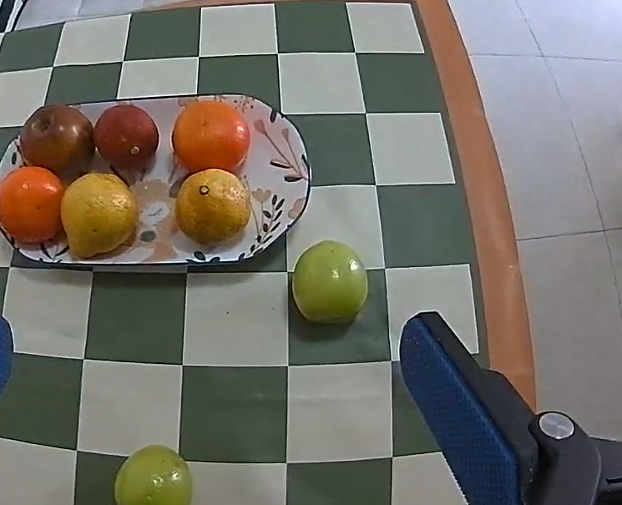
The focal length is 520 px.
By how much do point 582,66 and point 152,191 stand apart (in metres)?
1.550

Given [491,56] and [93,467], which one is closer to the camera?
[93,467]

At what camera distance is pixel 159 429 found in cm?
35.9

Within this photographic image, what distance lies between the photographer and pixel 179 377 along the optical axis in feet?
1.227

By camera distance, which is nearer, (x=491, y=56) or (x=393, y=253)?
(x=393, y=253)

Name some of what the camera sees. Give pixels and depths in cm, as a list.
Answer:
- plate (292, 184): 41.4 cm

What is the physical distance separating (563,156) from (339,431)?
122.6cm

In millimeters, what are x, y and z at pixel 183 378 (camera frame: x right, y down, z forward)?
(-92, 97, 374)

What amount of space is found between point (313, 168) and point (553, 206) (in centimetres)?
104.0

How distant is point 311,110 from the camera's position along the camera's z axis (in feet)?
1.512

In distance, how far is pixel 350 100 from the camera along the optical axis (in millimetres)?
467

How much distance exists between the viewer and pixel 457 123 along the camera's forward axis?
466 mm

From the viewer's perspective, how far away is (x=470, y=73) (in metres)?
0.486

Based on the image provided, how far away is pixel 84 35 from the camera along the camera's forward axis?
0.478 meters

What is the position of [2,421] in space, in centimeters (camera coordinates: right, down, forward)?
(-23.7, 14.7, 34.5)

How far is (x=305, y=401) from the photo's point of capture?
0.376 metres

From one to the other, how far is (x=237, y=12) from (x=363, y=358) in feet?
1.203

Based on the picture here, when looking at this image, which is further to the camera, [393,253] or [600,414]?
[600,414]
